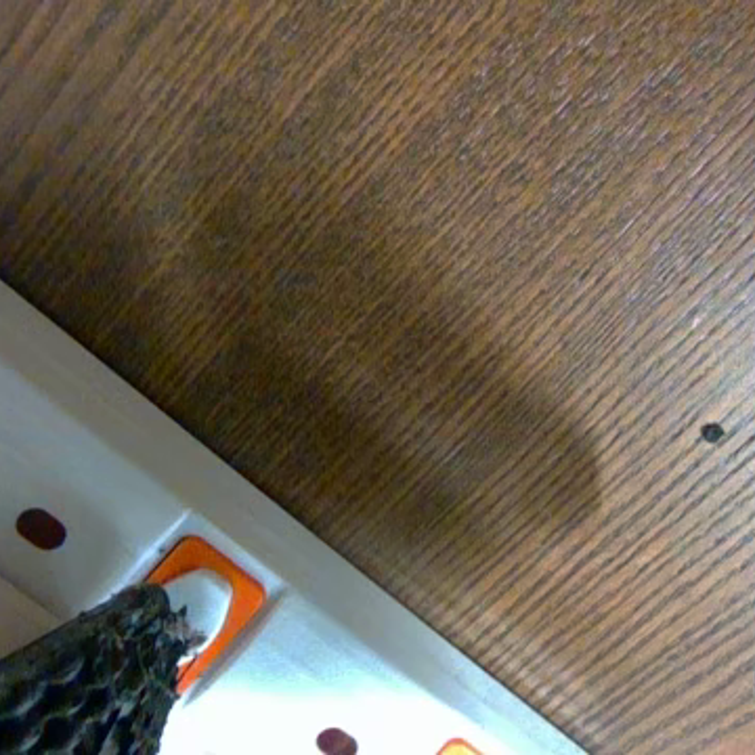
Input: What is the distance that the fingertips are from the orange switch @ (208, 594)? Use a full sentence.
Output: The distance separating the orange switch @ (208, 594) from the fingertips is 41 mm.
